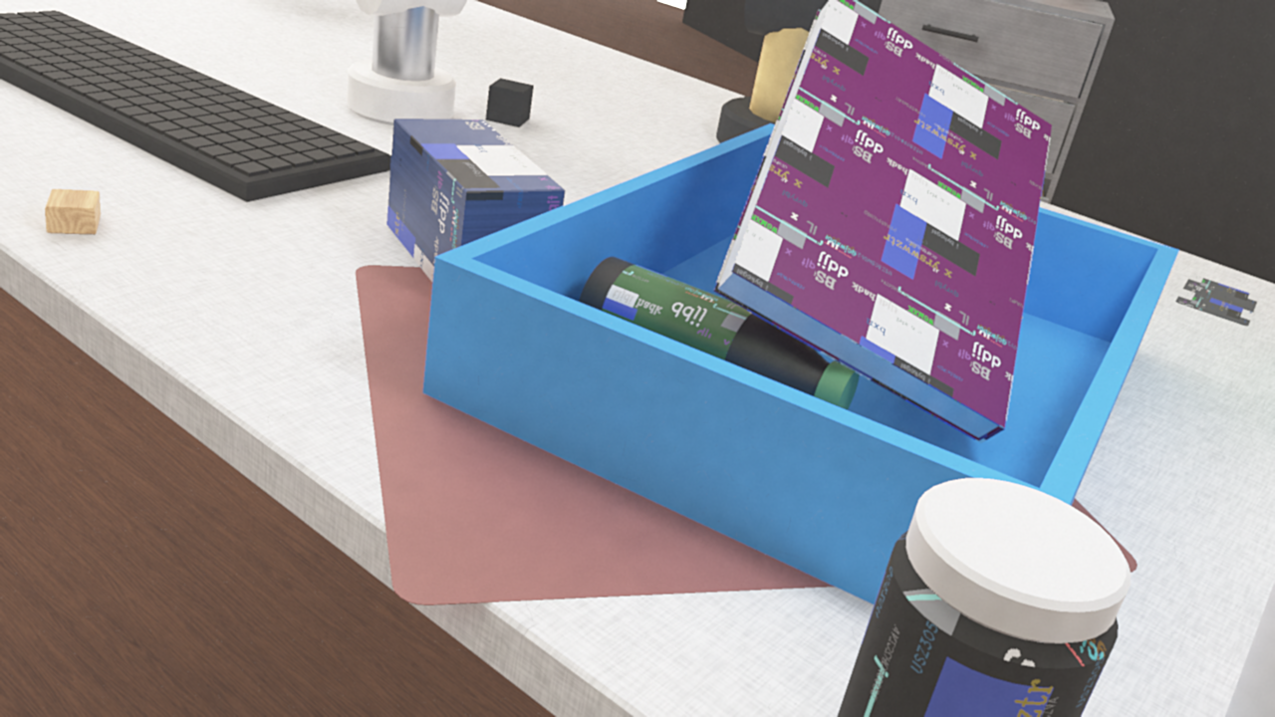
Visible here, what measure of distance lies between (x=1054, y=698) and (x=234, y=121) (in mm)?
717

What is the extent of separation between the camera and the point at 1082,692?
328 mm

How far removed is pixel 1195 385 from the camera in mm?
745

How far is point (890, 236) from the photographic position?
0.607m

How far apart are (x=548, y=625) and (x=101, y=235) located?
40.9cm

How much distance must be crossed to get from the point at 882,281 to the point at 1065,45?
1838mm

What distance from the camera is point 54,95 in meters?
0.847

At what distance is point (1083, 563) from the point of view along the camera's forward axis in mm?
329

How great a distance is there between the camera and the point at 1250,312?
88.9 cm

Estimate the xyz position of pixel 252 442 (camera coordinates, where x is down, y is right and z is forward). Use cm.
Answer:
(3.9, -17.7, 52.1)

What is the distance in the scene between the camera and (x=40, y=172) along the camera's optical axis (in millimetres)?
739

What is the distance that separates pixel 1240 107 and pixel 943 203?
116.13 inches

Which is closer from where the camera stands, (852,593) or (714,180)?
(852,593)

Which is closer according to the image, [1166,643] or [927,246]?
[1166,643]

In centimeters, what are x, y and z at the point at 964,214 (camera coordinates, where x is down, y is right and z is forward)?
(-8.1, 18.5, 64.0)

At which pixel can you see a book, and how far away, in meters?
(895,219), 0.615 meters

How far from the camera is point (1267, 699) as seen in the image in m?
0.355

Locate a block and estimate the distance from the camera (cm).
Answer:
[509,103], 99.4 cm

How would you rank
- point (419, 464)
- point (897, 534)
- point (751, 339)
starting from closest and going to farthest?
1. point (897, 534)
2. point (419, 464)
3. point (751, 339)
